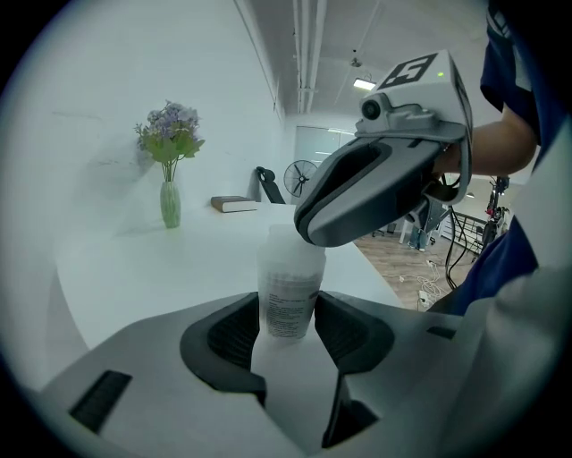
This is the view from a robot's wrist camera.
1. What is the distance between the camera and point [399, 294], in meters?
1.148 m
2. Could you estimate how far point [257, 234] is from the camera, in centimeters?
34.3 cm
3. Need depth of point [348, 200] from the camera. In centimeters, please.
6.5 cm
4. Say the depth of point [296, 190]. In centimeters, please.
305.3 cm
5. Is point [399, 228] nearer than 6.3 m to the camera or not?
yes
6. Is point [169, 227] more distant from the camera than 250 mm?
yes
